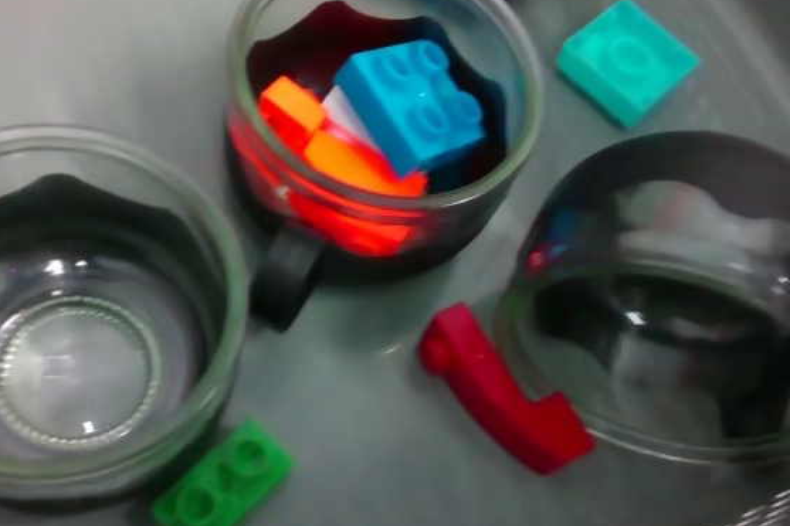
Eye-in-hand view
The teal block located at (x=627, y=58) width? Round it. 3 cm.
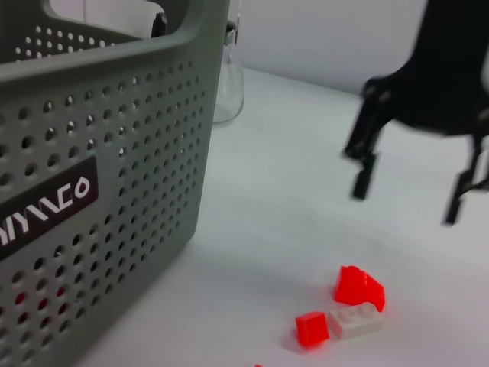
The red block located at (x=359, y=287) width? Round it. 3 cm.
